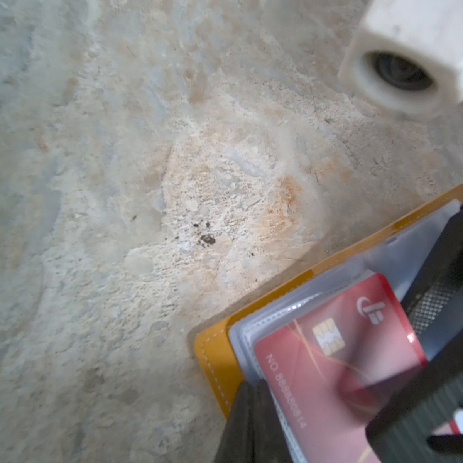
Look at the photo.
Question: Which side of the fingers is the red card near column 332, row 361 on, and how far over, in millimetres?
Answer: 29 millimetres right

